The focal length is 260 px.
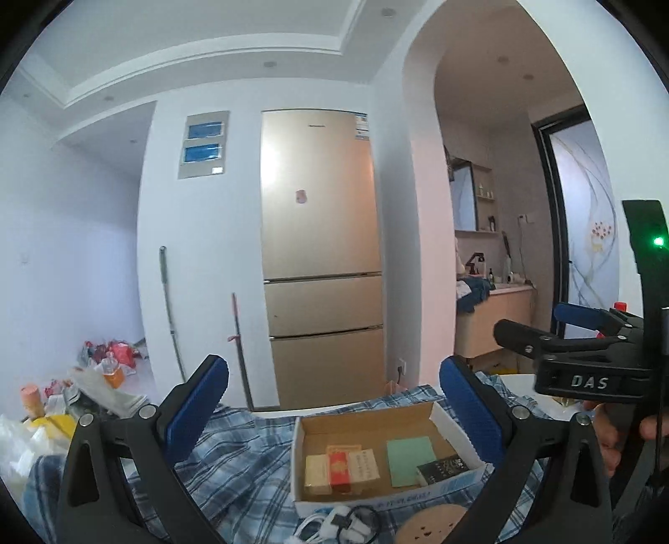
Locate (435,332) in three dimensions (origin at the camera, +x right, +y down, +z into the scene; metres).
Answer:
(0.569, 0.281, 1.347)

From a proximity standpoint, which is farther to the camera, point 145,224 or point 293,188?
point 145,224

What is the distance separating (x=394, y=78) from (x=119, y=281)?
3615 millimetres

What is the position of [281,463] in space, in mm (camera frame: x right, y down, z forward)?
(-79, 272, 310)

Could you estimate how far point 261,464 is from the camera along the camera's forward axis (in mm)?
302

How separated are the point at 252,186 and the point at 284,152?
555mm

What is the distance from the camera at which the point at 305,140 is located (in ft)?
3.478

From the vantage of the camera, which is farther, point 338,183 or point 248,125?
point 248,125

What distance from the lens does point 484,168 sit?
1.834 metres

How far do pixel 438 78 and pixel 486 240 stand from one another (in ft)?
4.497

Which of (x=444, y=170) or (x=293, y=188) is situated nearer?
(x=293, y=188)

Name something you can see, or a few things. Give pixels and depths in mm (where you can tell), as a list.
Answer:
- open cardboard box (363, 414): 391 mm
- gold fridge (322, 259): 1112 mm
- white cable (334, 523)
- round wooden disc (430, 523)
- blue-and-white plaid cloth (234, 468): 269 mm

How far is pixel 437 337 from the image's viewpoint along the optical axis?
1.352 meters

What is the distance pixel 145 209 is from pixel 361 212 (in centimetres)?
144.2

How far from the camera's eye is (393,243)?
5.242 ft

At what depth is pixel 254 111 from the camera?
147.0 cm

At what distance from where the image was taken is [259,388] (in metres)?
1.596

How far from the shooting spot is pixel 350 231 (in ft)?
3.715
